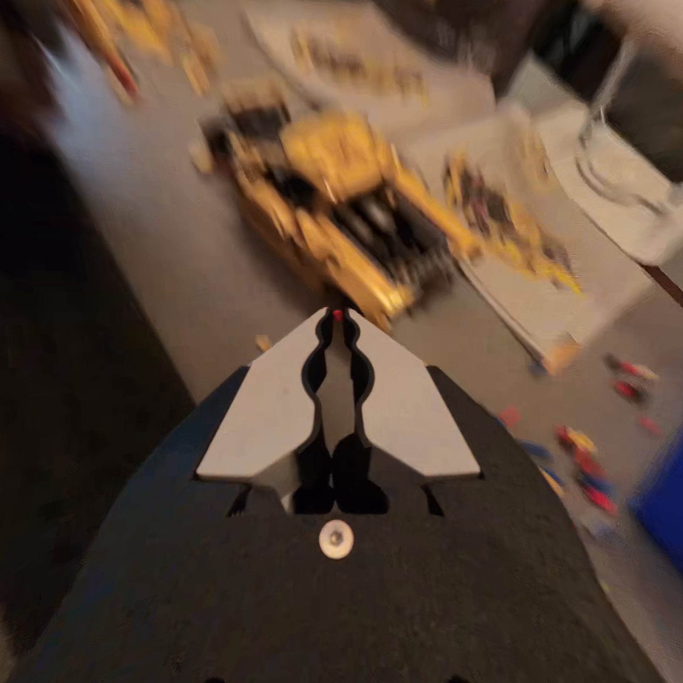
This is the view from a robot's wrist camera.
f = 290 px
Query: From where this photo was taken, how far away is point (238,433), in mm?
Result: about 73 millimeters
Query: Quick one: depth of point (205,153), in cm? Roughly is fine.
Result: about 25 centimeters
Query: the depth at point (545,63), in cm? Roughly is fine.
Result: about 143 centimeters
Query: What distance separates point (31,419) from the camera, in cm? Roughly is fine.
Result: about 15 centimeters
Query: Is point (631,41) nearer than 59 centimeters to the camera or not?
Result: yes
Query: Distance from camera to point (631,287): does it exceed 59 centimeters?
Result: no
